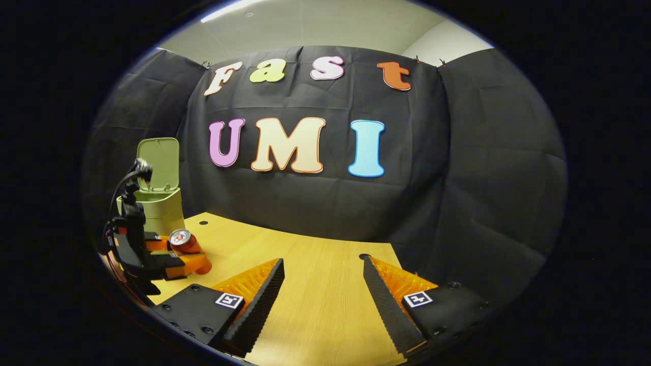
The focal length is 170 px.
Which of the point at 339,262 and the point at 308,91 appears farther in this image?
the point at 308,91

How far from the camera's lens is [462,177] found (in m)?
0.544

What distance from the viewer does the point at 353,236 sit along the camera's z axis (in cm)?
77.8

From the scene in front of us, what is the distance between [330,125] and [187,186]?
1033mm

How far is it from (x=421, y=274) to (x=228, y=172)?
1.277 meters

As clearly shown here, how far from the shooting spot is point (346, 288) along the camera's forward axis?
415mm

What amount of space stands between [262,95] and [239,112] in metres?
0.166

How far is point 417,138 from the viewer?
0.635m

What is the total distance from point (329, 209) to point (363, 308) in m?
0.511

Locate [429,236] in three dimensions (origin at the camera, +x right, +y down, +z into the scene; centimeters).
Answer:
(56.6, 21.9, 72.4)

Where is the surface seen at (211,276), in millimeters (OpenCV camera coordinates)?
(-333, 267, 369)

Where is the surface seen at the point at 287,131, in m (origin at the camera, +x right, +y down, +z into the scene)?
(-0.163, -0.367, 0.729)

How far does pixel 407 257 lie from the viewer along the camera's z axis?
2.526 feet

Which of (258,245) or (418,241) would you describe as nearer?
(258,245)

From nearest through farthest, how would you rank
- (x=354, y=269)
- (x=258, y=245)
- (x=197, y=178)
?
(x=354, y=269) < (x=258, y=245) < (x=197, y=178)

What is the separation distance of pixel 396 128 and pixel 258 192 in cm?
75.4

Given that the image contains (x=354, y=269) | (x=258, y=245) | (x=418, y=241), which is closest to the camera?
(x=354, y=269)

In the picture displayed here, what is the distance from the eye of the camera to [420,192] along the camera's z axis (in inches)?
27.53

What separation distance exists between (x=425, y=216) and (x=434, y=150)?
0.366m

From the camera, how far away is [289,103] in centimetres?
70.3

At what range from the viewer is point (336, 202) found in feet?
2.461

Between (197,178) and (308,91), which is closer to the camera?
(308,91)

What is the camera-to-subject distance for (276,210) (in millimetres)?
806
